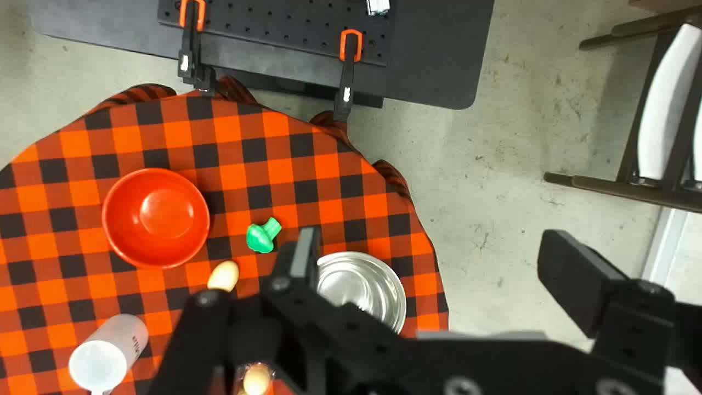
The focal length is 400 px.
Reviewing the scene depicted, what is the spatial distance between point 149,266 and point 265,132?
287mm

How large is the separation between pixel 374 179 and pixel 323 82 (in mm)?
212

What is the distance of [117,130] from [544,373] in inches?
28.68

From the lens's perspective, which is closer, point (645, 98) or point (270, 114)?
point (270, 114)

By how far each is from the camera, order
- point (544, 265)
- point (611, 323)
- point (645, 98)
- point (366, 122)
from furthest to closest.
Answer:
point (366, 122) → point (645, 98) → point (544, 265) → point (611, 323)

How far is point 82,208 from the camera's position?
66.8 centimetres

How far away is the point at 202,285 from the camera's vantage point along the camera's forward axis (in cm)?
70.6

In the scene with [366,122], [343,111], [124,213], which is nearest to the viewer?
[343,111]

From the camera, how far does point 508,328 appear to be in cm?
159.3

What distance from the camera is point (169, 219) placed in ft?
2.235

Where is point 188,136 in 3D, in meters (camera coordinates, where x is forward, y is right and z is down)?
(0.670, -0.271, -0.104)

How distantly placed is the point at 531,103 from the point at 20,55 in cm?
174.5

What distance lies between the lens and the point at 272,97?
1378 mm

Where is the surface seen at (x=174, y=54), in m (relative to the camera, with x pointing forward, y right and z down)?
(0.552, -0.244, -0.199)

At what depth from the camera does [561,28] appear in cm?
143.9

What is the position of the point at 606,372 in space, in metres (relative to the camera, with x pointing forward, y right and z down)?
(0.076, 0.048, 0.033)

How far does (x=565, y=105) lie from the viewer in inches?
58.23

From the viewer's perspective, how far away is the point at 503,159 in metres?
1.483

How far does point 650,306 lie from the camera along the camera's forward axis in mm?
107

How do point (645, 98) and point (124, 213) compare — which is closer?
point (124, 213)

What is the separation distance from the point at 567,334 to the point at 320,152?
1457 millimetres

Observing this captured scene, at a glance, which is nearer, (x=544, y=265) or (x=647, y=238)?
(x=544, y=265)

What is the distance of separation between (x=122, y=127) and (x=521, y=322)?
5.019ft
